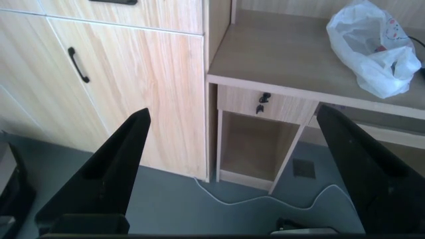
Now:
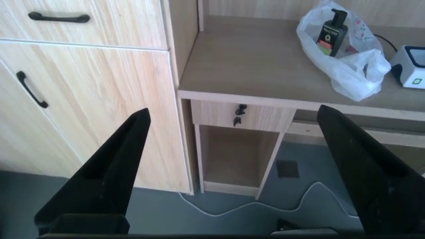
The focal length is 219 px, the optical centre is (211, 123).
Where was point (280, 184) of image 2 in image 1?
[295, 182]
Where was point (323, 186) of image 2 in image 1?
[339, 189]
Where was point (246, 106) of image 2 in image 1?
[269, 95]
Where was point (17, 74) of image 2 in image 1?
[68, 49]
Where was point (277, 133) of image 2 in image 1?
[298, 126]
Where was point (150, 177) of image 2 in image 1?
[170, 160]
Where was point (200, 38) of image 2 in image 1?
[231, 29]
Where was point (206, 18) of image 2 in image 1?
[238, 12]
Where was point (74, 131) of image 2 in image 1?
[107, 107]
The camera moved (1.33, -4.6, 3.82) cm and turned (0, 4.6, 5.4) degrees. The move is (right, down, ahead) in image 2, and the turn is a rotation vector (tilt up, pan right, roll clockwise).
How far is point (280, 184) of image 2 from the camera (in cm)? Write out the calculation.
In image 1: (295, 182)
Lens distortion: small
Corrected for the turn = (295, 182) rotated by (0, -4.6, -5.4) degrees = (280, 173)
Shift in y = 173 − 184 = -11 px
Pixels from centre = 173 − 123 = 50 px
Depth = (focal length × move down − pixels from centre × move ahead) ÷ shift = (219 × (-4.6) − 50 × 3.82) ÷ (-11) = (-1007.4 − 191) ÷ (-11) = -1198.4 ÷ (-11) = 108.9 cm
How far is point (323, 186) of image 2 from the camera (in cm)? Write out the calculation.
In image 1: (339, 189)
Lens distortion: small
Corrected for the turn = (339, 189) rotated by (0, -4.6, -5.4) degrees = (322, 175)
Shift in y = 175 − 186 = -11 px
Pixels from centre = 175 − 123 = 52 px
Depth = (focal length × move down − pixels from centre × move ahead) ÷ shift = (219 × (-4.6) − 52 × 3.82) ÷ (-11) = (-1007.4 − 198.64) ÷ (-11) = -1206.04 ÷ (-11) = 109.6 cm
